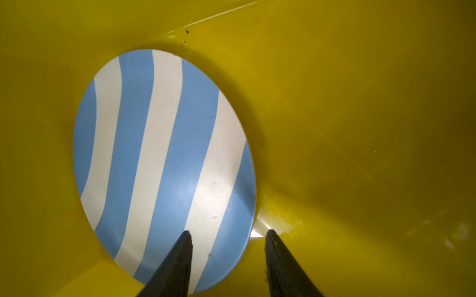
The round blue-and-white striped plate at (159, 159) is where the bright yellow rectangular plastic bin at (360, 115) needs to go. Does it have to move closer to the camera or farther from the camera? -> farther
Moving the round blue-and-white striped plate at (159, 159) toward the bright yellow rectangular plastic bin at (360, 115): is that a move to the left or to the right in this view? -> right
